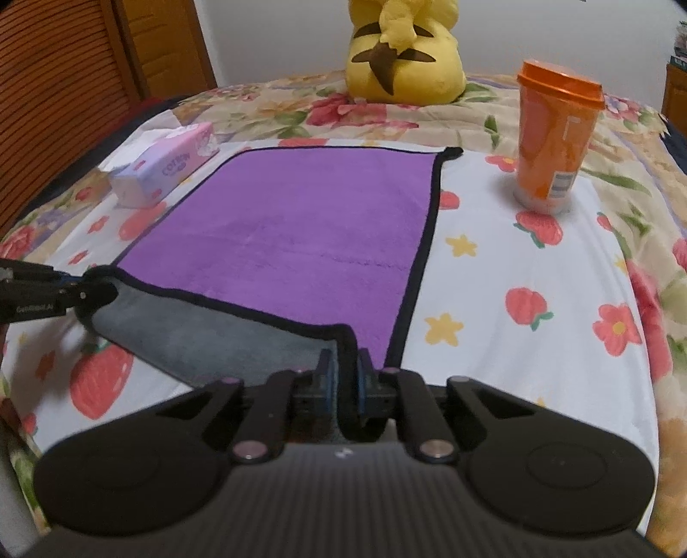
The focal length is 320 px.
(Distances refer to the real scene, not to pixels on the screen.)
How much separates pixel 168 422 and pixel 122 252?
1.014 ft

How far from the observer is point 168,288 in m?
0.232

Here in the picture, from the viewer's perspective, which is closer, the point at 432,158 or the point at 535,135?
the point at 535,135

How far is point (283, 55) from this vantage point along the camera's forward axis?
136.2 cm

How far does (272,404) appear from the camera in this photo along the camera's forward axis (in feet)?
0.242

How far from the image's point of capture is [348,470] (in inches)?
1.99

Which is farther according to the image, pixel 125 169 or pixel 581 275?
pixel 125 169

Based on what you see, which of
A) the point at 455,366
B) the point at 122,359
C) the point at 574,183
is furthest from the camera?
the point at 574,183

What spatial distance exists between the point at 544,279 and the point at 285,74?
5.774 ft

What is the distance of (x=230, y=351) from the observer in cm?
16.6

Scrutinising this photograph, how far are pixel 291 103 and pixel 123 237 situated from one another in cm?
50.8

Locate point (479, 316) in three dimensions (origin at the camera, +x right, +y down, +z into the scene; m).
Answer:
(0.084, 0.021, 0.188)

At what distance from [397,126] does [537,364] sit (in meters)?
0.417

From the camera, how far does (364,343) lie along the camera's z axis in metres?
0.185

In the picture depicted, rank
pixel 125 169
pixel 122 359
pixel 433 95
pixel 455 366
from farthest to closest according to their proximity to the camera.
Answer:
pixel 433 95, pixel 125 169, pixel 122 359, pixel 455 366

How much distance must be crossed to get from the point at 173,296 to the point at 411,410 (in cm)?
21.0

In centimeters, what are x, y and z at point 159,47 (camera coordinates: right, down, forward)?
(-96.3, -121.0, 108.2)

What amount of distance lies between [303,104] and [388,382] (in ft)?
2.209

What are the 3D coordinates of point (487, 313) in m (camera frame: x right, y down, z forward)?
(0.090, 0.020, 0.188)

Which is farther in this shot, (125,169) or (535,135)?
(125,169)

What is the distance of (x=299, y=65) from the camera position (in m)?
1.394

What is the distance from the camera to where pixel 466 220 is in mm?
253

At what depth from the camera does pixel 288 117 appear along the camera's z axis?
0.544 m
